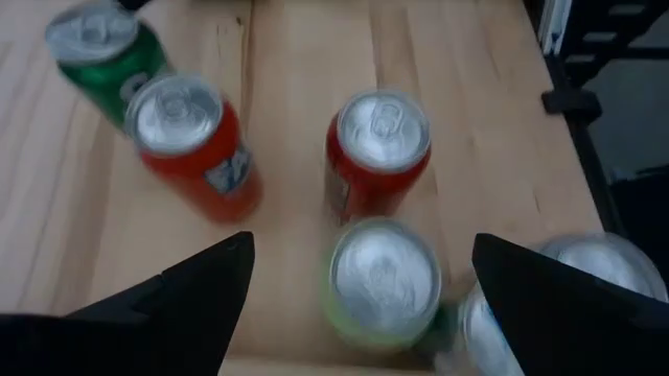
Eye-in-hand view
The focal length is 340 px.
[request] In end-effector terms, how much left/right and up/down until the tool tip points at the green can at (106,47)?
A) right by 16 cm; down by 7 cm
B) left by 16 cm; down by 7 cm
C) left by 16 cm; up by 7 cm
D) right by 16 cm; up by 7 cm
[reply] C)
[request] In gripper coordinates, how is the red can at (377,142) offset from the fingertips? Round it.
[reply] Right by 1 cm; up by 2 cm; forward by 9 cm.
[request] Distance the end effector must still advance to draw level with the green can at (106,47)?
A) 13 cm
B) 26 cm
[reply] A)
